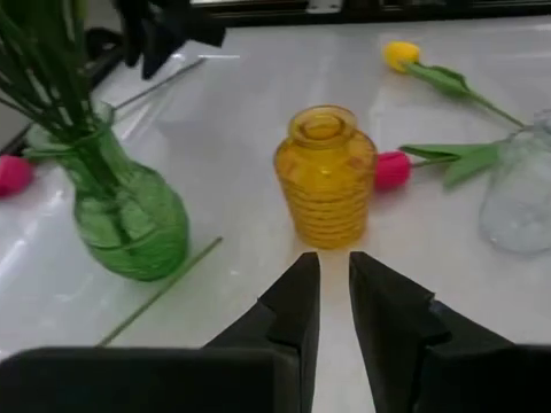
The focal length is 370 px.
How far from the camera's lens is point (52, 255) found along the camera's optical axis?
343mm

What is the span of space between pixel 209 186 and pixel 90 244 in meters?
0.133

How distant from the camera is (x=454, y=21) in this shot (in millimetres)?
538

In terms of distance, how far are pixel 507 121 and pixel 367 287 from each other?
1.238 feet

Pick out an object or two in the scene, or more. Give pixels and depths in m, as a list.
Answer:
- yellow vase [323,188]: 0.247 m

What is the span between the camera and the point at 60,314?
0.978 ft

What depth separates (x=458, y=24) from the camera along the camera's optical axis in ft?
1.738

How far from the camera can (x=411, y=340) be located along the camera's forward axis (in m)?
0.059

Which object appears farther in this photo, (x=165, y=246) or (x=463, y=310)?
(x=165, y=246)

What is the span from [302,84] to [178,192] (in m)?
0.221

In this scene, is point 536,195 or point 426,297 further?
point 536,195

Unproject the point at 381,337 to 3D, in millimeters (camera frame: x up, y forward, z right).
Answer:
(-27, 74, 22)

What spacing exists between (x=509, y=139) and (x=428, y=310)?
227mm

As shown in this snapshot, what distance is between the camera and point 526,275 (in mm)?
255

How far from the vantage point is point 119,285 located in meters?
0.309

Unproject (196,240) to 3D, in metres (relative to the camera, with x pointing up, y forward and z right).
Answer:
(-0.030, 0.329, -0.068)

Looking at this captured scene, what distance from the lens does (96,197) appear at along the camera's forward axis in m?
0.250

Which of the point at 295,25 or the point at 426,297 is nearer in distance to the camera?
the point at 426,297
